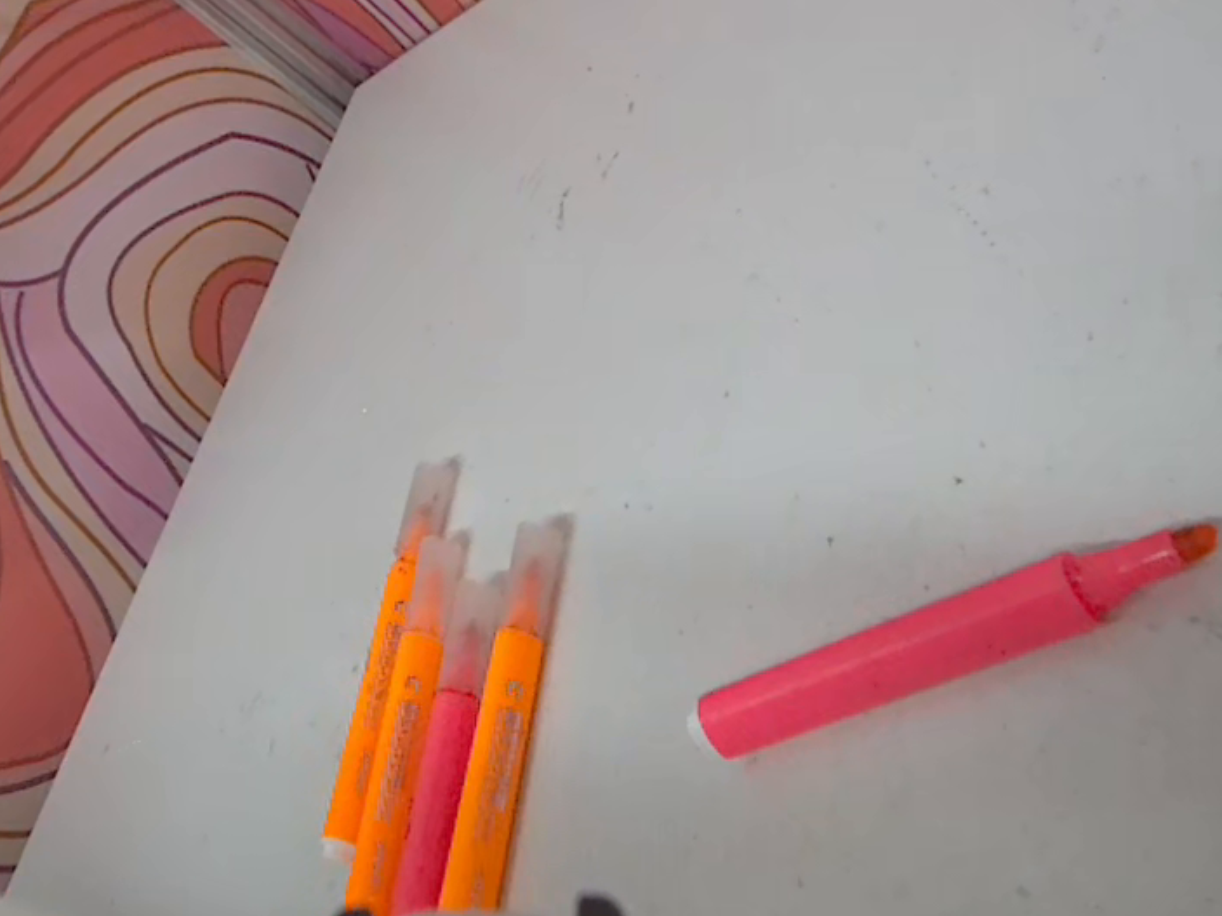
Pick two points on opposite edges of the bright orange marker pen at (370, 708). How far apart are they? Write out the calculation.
Actual span: about 13.6 cm
Endpoints: (332, 847), (440, 463)
Apparent span = sqrt((440 - 332)^2 + (847 - 463)^2) = 399 px
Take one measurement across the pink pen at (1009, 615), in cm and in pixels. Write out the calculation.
Actual span: about 11.8 cm
Endpoints: (697, 730), (1215, 541)
Apparent span = sqrt((1215 - 697)^2 + (730 - 541)^2) = 551 px
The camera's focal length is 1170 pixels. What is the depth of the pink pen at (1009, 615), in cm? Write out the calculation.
Depth = focal length * actual span / apparent span = 1170 * 11.8 / 551 = 25.1 cm
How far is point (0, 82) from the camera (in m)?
0.749
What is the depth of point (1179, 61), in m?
0.291
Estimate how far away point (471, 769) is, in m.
0.342
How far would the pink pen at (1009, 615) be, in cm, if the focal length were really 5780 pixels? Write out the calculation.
Depth = focal length * actual span / apparent span = 5780 * 11.8 / 551 = 123.8 cm
